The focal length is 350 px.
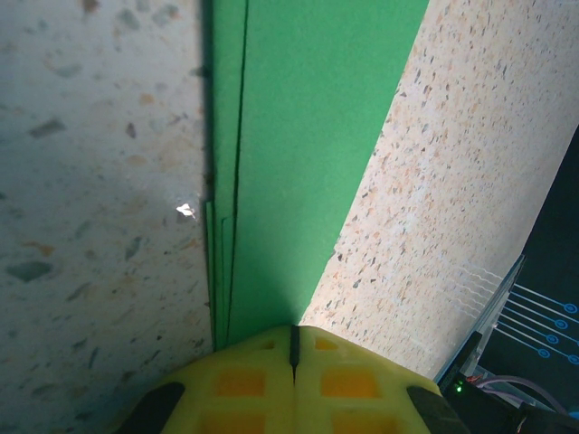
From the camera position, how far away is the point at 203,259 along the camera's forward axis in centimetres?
6.3

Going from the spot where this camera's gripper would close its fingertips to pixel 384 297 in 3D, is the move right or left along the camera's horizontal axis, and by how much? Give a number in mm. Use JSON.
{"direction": "right", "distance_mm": 38}

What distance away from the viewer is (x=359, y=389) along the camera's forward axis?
6.4 centimetres

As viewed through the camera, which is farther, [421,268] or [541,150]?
[541,150]

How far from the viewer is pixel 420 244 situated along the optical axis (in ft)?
0.496

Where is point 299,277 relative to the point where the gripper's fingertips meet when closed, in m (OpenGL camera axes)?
(0.001, 0.019, 0.006)

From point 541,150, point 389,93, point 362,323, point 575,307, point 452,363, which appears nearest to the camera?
point 389,93

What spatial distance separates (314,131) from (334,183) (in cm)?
1.6

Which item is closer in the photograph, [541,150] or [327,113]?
[327,113]

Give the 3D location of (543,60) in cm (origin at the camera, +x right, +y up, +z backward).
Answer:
(13.6, 8.4, -18.6)

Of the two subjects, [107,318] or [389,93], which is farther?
[389,93]

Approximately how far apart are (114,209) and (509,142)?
22.2cm

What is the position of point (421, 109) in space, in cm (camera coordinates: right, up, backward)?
(3.9, 3.1, -10.3)

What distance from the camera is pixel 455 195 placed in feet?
0.531

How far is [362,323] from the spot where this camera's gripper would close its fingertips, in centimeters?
5.1

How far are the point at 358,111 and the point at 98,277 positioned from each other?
0.059 metres

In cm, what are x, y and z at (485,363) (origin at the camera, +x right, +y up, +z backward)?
(40.1, -30.2, -71.4)

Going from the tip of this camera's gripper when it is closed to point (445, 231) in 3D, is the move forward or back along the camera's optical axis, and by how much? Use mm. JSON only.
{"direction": "forward", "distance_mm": 81}

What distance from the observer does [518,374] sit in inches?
26.50

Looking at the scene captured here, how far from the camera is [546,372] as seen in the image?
0.635 m

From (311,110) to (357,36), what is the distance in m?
0.017

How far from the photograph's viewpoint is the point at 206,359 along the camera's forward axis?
2.83 inches

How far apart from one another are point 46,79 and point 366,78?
0.057 metres

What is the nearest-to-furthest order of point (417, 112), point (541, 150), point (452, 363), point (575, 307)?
1. point (417, 112)
2. point (541, 150)
3. point (452, 363)
4. point (575, 307)

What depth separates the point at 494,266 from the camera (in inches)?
14.07

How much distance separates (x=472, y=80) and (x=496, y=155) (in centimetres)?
8.2

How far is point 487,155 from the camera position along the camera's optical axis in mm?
177
